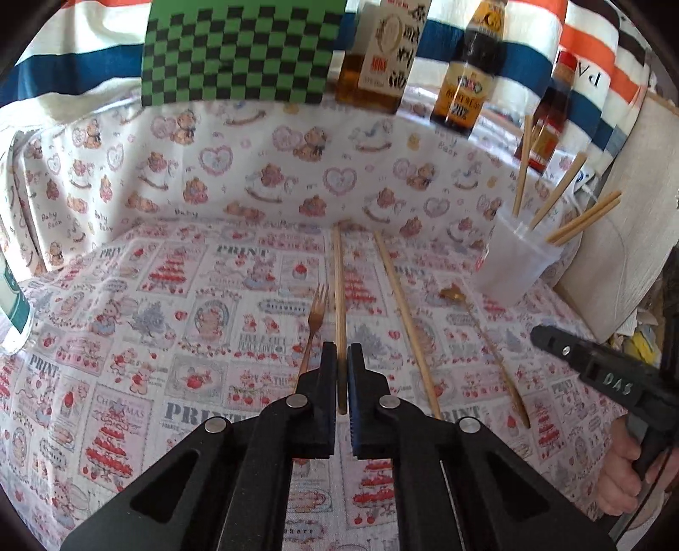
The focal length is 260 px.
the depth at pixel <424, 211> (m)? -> Approx. 0.311 m
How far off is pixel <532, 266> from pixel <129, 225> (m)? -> Approx. 0.479 m
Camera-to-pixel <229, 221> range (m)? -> Approx. 0.275 m
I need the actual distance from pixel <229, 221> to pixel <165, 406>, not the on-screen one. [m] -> Approx. 0.211 m
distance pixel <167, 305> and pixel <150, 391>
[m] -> Approx. 0.077 m
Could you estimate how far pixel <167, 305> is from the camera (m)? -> Approx. 0.182 m
